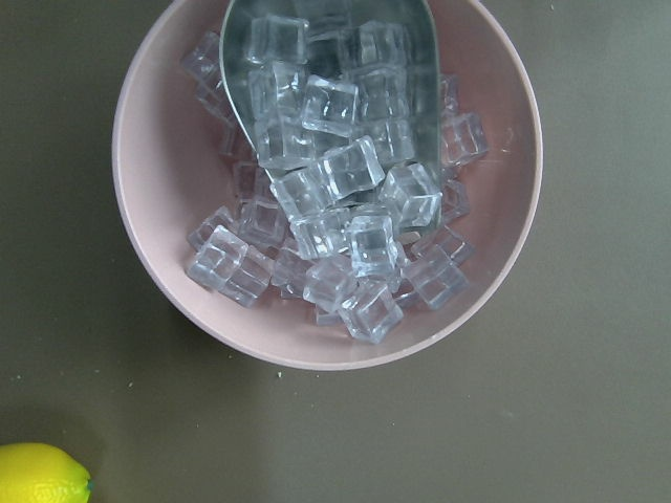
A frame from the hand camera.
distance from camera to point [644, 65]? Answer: Approximately 32.8 centimetres.
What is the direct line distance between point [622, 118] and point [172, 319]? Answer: Approximately 33.2 centimetres.
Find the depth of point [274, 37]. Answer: Approximately 23.0 centimetres.
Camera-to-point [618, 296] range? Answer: Approximately 33.3 centimetres.
